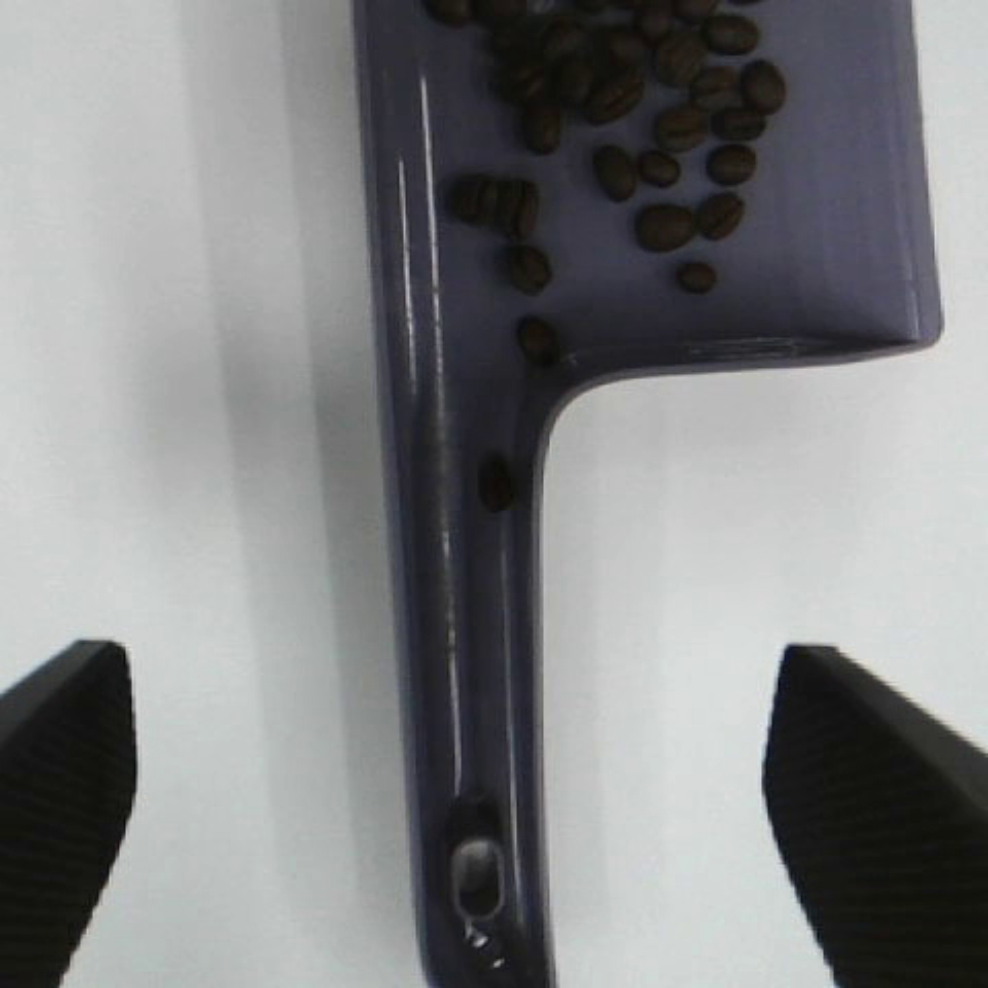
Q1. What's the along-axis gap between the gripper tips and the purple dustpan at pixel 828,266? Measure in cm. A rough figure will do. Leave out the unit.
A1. 12

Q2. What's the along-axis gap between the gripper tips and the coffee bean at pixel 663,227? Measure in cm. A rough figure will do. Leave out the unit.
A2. 12

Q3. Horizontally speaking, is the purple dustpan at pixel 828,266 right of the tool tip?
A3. Yes.

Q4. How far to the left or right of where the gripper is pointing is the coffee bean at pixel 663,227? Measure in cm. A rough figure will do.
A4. right 5

